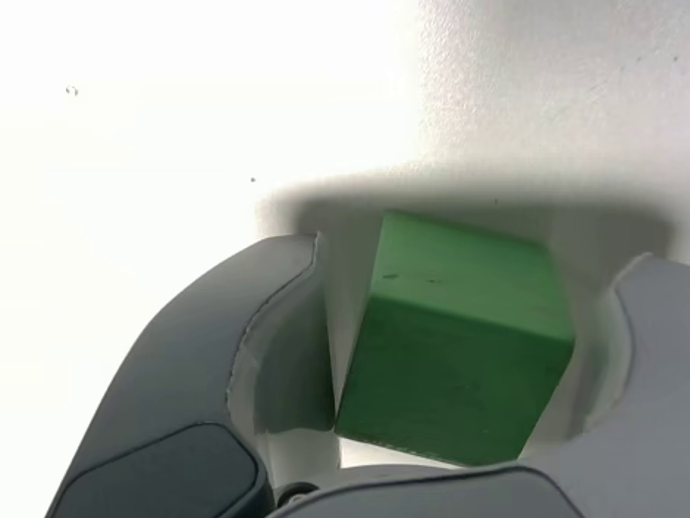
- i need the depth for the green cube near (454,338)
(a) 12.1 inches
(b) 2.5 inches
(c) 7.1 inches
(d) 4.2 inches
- d
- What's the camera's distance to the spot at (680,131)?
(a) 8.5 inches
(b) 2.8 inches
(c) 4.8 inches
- c
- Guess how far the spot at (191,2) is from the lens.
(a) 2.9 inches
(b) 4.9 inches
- b
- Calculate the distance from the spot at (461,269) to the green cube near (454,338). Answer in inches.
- 0.7 inches
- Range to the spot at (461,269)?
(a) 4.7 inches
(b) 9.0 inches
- a
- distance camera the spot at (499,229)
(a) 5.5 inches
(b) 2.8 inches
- a
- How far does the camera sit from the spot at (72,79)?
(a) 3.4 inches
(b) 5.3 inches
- b
